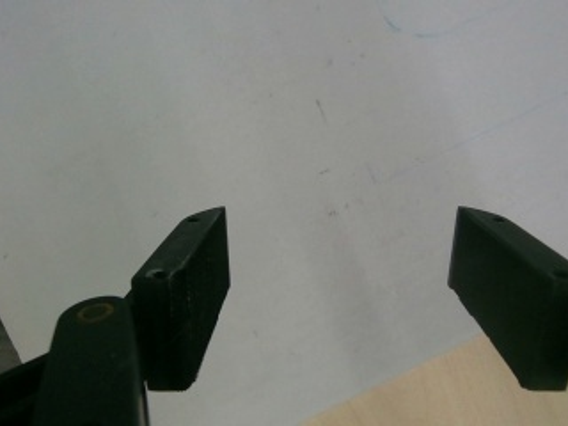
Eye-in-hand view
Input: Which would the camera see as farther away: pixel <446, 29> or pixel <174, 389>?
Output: pixel <446, 29>
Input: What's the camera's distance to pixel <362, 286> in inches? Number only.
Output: 9.8
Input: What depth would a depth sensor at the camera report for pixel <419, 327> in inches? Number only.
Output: 9.9
